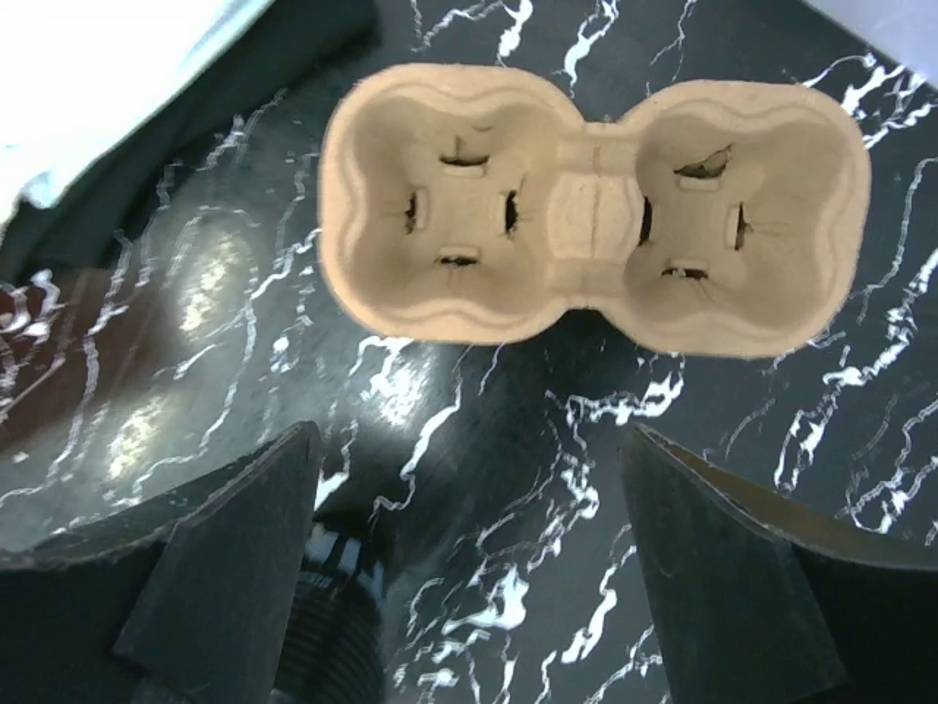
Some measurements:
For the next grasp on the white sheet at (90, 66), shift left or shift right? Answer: Easy: left.
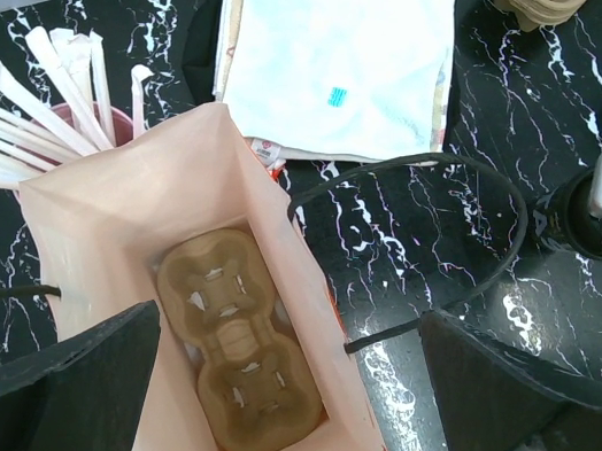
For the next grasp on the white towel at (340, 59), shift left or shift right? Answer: Easy: right.
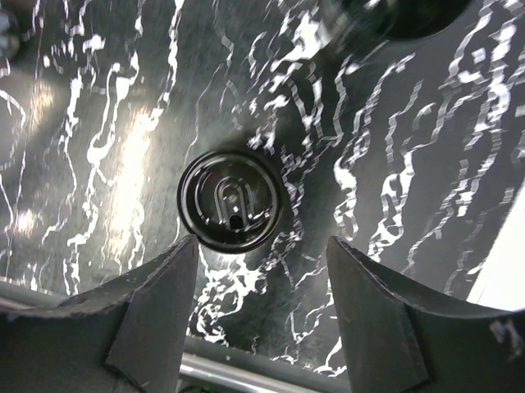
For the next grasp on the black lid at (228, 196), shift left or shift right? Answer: Easy: left.
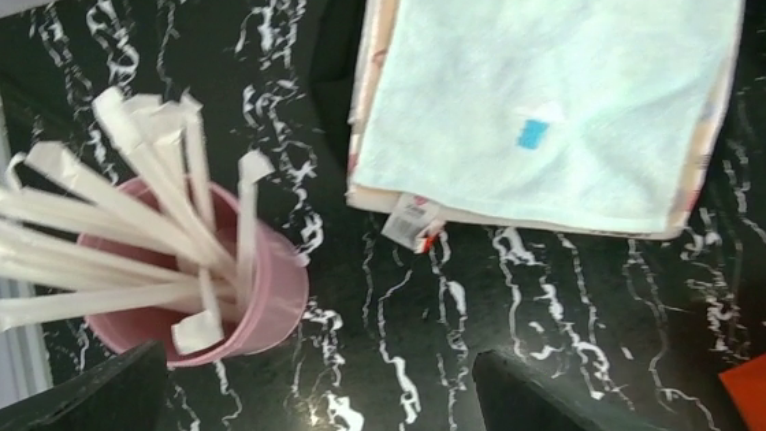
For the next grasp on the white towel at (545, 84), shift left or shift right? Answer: Easy: right.
